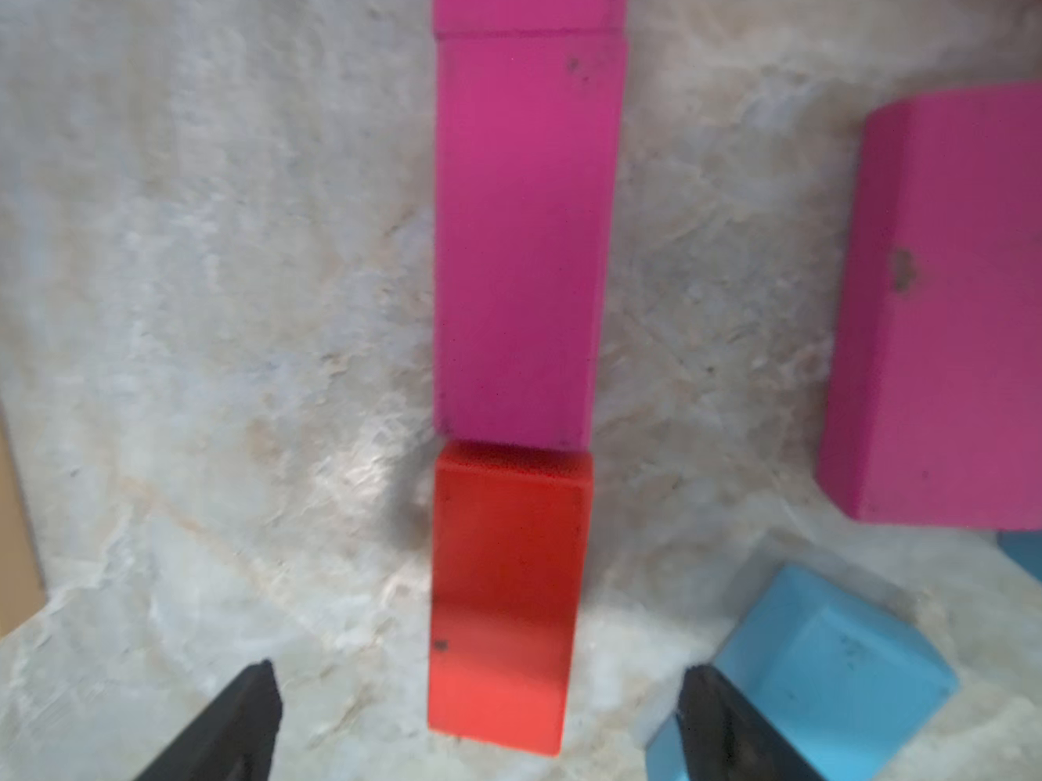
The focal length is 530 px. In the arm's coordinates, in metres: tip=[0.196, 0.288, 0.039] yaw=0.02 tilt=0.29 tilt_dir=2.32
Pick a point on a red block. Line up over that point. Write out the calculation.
Red block: pixel (507, 585)
Going straight down, the gripper lands at: (504, 648)
Gap right in the picture ≈ 0.000 m
Gap up in the picture ≈ 0.014 m
Picture right, in the arm's axes = (cos(yaw), sin(yaw)) = (cos(0.02), sin(0.02)) = (1.000, 0.020)
Picture up, in the arm's axes = (-sin(yaw), cos(yaw)) = (-0.020, 1.000)
Move = gap right · picture right + gap up · picture up = 0.000 · (1.000, 0.020) + 0.014 · (-0.020, 1.000) = (0.000, 0.014) m
Goal = tip + move = (0.196, 0.288) + (0.000, 0.014) = (0.196, 0.302) m
Length of the move = √(0.000² + 0.014²) = 0.014 m
Lined up already (within 0.02 m)? 0.014 < 0.02, so yes
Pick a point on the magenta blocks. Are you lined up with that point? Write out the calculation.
Magenta blocks: pixel (523, 237)
Going straight down, the gripper lands at: (504, 648)
Gap right in the picture ≈ 0.002 m
Gap up in the picture ≈ 0.075 m
Picture right, in the arm's axes = (cos(yaw), sin(yaw)) = (cos(0.02), sin(0.02)) = (1.000, 0.020)
Picture up, in the arm's axes = (-sin(yaw), cos(yaw)) = (-0.020, 1.000)
Move = gap right · picture right + gap up · picture up = 0.002 · (1.000, 0.020) + 0.075 · (-0.020, 1.000) = (0.001, 0.075) m
Goal = tip + move = (0.196, 0.288) + (0.001, 0.075) = (0.197, 0.363) m
Length of the move = √(0.001² + 0.075²) = 0.075 m
Lined up (within 0.02 m)? 0.075 ≥ 0.02, so no
